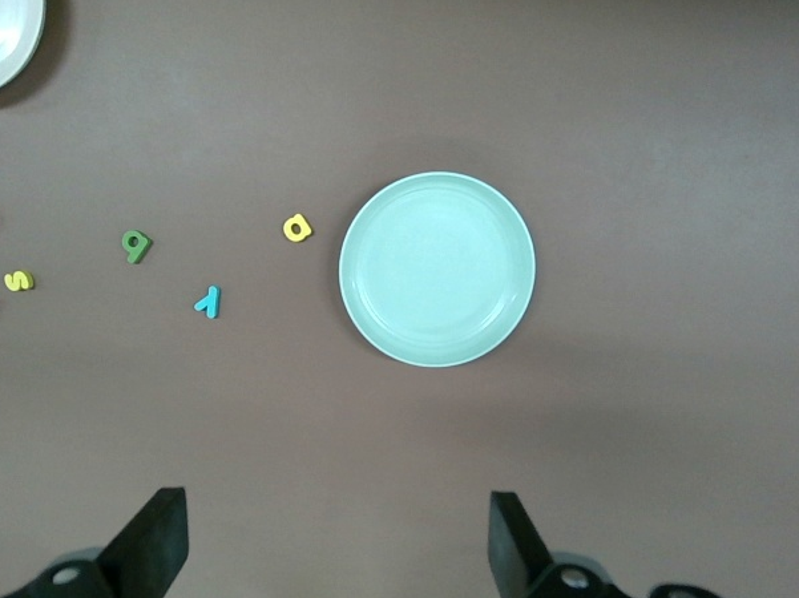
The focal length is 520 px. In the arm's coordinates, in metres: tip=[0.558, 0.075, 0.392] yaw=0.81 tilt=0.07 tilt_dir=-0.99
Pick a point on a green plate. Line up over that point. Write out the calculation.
Green plate: at (436, 270)
Spot straight below the gripper: (368, 306)
Offset right in the picture: about 0.072 m
Offset up in the picture: about 0.037 m
Picture right, in the arm's axes = (cos(yaw), sin(yaw)) = (cos(0.81), sin(0.81)) = (0.689, 0.724)
Picture up, in the arm's axes = (-sin(yaw), cos(yaw)) = (-0.724, 0.689)
Move = offset right * picture right + offset up * picture up = 0.072 * (0.689, 0.724) + 0.037 * (-0.724, 0.689) = (0.023, 0.078) m
Goal = tip + move = (0.558, 0.075) + (0.023, 0.078) = (0.581, 0.153) m
Length of the move = sqrt(0.023^2 + 0.078^2) = 0.081 m
Lined up before the move (within 0.02 m)? 0.081 >= 0.02, so no
